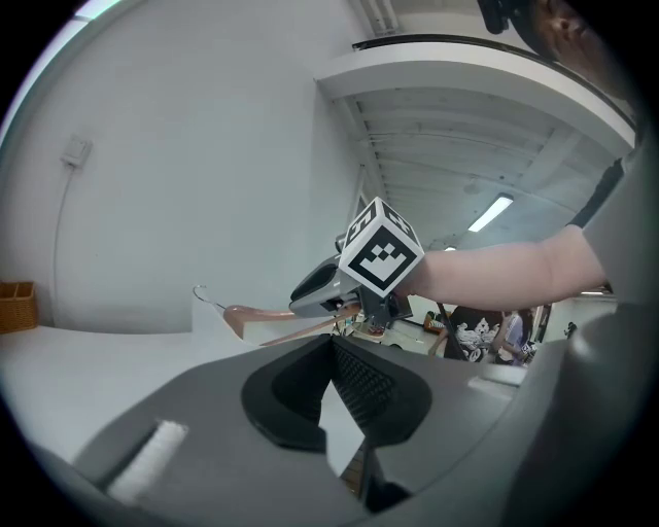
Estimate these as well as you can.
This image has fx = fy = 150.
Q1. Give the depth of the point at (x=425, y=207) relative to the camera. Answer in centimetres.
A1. I'd say 265.6 centimetres.

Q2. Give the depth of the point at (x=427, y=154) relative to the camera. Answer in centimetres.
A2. I'd say 146.4 centimetres.

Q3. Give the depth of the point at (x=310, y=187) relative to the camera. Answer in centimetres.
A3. I'd say 107.3 centimetres.

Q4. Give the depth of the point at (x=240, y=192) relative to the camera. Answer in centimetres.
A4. I'd say 63.3 centimetres.

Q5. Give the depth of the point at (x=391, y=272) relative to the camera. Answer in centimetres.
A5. I'd say 15.6 centimetres.

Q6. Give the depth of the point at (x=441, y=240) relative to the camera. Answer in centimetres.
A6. I'd say 398.3 centimetres.

